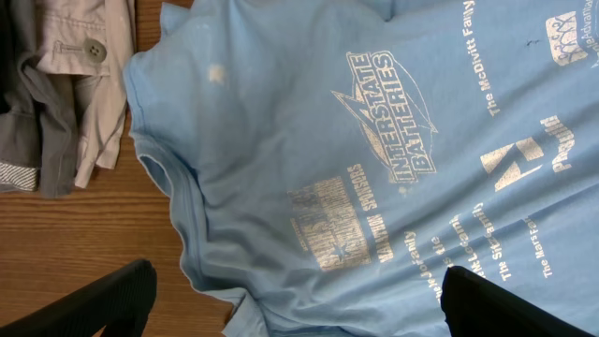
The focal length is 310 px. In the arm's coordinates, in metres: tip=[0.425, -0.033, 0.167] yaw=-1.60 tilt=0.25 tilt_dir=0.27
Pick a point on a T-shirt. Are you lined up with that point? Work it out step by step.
T-shirt: at (365, 132)
Spot straight below the gripper: (314, 164)
Gap right in the image ≈ 0.042 m
Gap up in the image ≈ 0.028 m
Image right, in the arm's axes = (cos(yaw), sin(yaw)) = (cos(-1.60), sin(-1.60)) = (-0.029, -1.000)
Image up, in the arm's axes = (-sin(yaw), cos(yaw)) = (1.000, -0.029)
Move = gap right * image right + gap up * image up = 0.042 * (-0.029, -1.000) + 0.028 * (1.000, -0.029) = (0.027, -0.043) m
New position = tip + move = (0.425, -0.033) + (0.027, -0.043) = (0.452, -0.076) m
Distance to move = sqrt(0.027^2 + (-0.043)^2) = 0.051 m
Lined up (within 0.02 m)? 0.051 >= 0.02, so no
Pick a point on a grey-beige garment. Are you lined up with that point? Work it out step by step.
Grey-beige garment: at (57, 121)
Spot straight below the gripper: (314, 164)
Gap right in the image ≈ -0.195 m
Gap up in the image ≈ 0.037 m
Image right, in the arm's axes = (cos(yaw), sin(yaw)) = (cos(-1.60), sin(-1.60)) = (-0.029, -1.000)
Image up, in the arm's axes = (-sin(yaw), cos(yaw)) = (1.000, -0.029)
Move = gap right * image right + gap up * image up = -0.195 * (-0.029, -1.000) + 0.037 * (1.000, -0.029) = (0.043, 0.194) m
New position = tip + move = (0.425, -0.033) + (0.043, 0.194) = (0.468, 0.161) m
Distance to move = sqrt(0.043^2 + 0.194^2) = 0.199 m
Lined up (within 0.02 m)? 0.199 >= 0.02, so no
